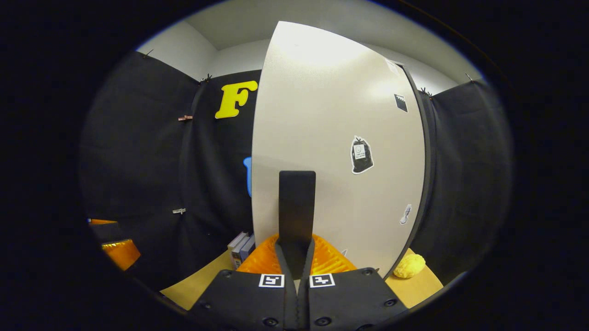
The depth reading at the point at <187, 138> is 80.7 cm.
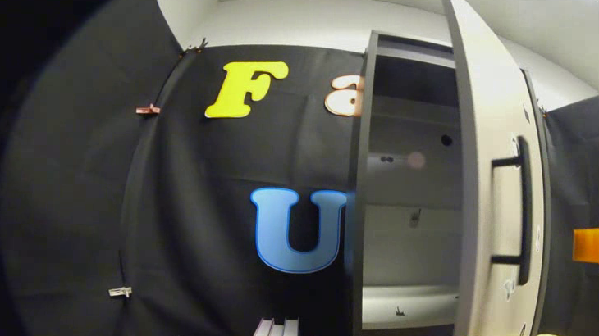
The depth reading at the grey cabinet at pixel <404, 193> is 66.2 cm.
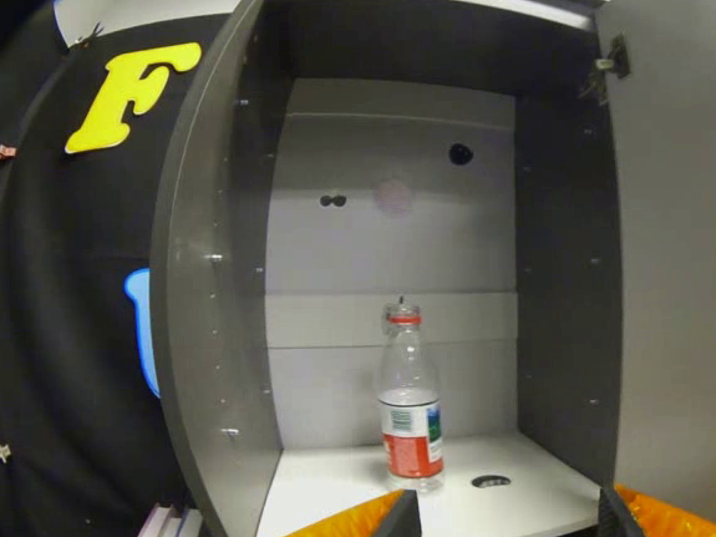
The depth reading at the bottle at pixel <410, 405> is 36.3 cm.
